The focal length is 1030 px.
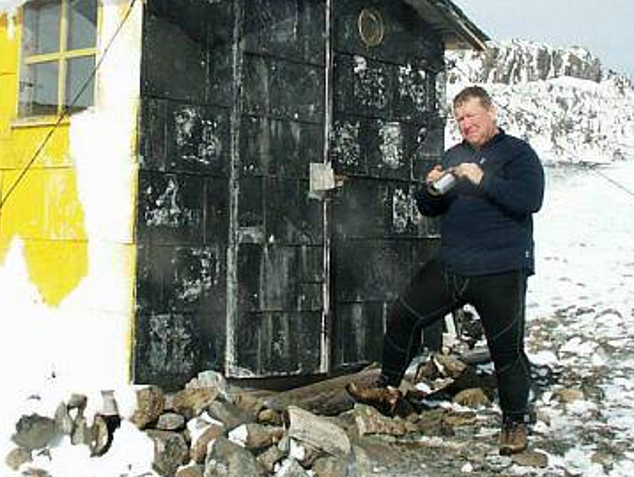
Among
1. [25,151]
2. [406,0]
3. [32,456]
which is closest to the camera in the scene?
[32,456]

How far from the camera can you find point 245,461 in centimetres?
639

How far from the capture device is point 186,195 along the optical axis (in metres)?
7.62

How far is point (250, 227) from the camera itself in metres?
8.05

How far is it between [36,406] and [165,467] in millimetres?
1055

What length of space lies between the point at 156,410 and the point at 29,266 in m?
1.80

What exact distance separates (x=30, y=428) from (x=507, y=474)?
10.00 feet

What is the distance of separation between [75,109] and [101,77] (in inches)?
17.4

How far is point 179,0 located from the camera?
7588mm

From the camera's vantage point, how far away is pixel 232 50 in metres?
7.97

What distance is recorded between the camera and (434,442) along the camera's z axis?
287 inches

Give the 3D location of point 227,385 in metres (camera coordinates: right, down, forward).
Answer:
(-0.65, 1.05, 7.52)

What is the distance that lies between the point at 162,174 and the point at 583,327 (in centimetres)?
575

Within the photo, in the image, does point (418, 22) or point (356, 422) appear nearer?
point (356, 422)

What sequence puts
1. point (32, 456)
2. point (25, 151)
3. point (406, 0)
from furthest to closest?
point (406, 0) > point (25, 151) > point (32, 456)

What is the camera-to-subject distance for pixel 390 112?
935 cm

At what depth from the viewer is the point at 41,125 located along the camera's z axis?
7.85 meters

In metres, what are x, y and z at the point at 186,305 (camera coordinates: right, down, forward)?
(-0.96, 0.49, 7.62)

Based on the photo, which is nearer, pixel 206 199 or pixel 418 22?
pixel 206 199

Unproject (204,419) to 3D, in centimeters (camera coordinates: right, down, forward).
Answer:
(-76, 121, 704)

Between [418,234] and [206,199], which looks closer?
[206,199]

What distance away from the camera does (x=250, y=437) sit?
6.76m

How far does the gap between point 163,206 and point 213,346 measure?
115 cm
